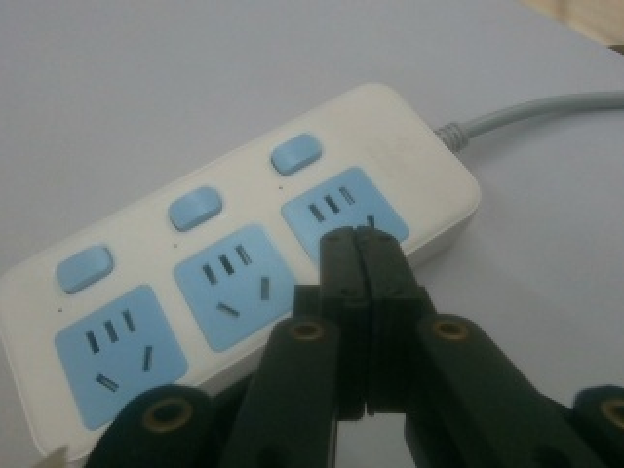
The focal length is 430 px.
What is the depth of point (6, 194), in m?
0.193
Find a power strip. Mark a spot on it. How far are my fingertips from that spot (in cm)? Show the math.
Where the fingertips would meet: at (350, 258), depth ≈ 11.2 cm
Power strip: at (143, 307), depth ≈ 13.9 cm
Forward = object depth − fingertip depth = 13.9 − 11.2 = 2.7 cm
Right of the fingertips ≈ -6.6 cm
Down from the fingertips ≈ 1.8 cm
Total distance = √(forward² + right² + down²) = √(2.7² + (-6.6)² + 1.8²) = 7.4 cm
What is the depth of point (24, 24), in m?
0.236
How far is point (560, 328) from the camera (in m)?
0.162
